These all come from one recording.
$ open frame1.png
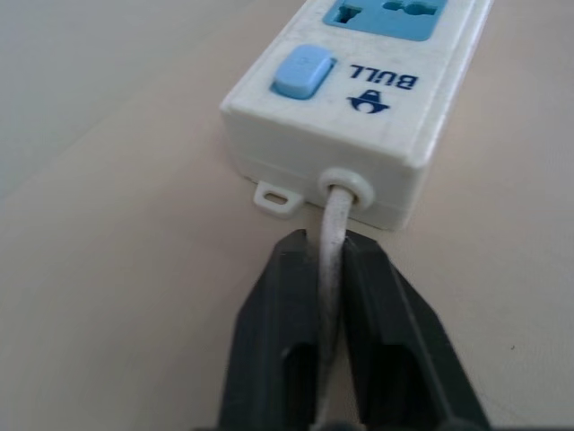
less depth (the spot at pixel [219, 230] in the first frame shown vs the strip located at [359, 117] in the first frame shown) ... strip located at [359, 117] in the first frame shown
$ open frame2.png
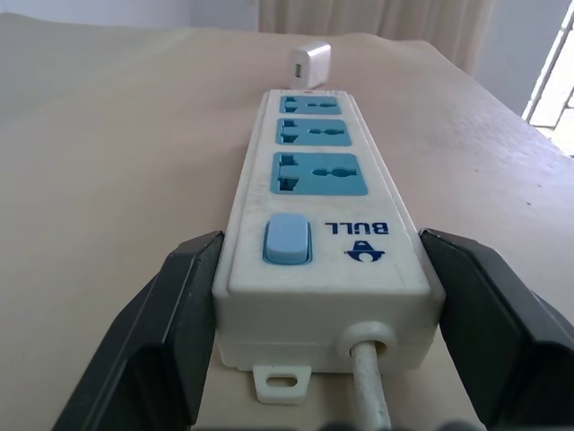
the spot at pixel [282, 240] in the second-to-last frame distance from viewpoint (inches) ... 4
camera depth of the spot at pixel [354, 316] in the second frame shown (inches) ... 3
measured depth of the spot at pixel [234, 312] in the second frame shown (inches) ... 3
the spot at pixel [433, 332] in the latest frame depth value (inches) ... 4
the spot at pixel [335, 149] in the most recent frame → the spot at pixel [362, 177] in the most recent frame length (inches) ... 1
